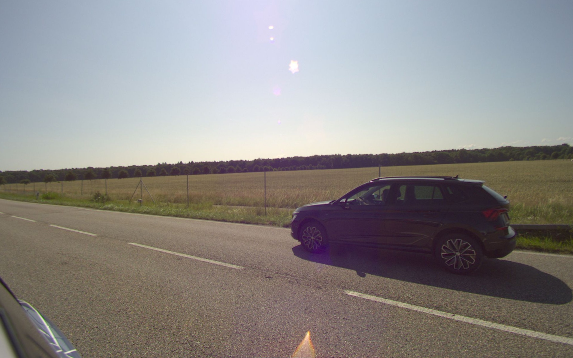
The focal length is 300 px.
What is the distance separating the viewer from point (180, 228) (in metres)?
11.3

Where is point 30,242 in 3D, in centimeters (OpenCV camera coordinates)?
(-776, 195, 921)

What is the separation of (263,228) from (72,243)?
580cm

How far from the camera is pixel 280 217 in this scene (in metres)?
12.3

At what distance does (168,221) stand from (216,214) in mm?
2336

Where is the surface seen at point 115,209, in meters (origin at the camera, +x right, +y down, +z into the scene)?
(-11.63, 2.14, 20.81)

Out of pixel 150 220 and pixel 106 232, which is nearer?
pixel 106 232

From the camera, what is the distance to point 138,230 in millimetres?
11116

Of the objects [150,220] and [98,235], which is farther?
[150,220]

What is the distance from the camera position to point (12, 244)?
29.2 ft

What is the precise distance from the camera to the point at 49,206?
25661 millimetres

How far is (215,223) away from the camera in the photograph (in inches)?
460

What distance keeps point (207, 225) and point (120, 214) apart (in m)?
7.59

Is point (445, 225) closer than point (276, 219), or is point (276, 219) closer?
point (445, 225)

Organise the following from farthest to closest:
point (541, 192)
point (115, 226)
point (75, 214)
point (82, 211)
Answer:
point (82, 211), point (75, 214), point (541, 192), point (115, 226)

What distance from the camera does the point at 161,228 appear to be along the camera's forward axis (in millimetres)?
11544

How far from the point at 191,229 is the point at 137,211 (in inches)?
301

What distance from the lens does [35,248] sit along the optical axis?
828cm

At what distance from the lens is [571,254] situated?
393cm

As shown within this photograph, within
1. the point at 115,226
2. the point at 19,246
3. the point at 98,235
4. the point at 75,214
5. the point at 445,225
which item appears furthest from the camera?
the point at 75,214

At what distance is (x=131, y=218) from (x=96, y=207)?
9.47 metres

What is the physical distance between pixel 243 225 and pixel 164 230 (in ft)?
9.66

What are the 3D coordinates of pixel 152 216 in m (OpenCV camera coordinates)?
(-6.36, 1.83, 14.63)
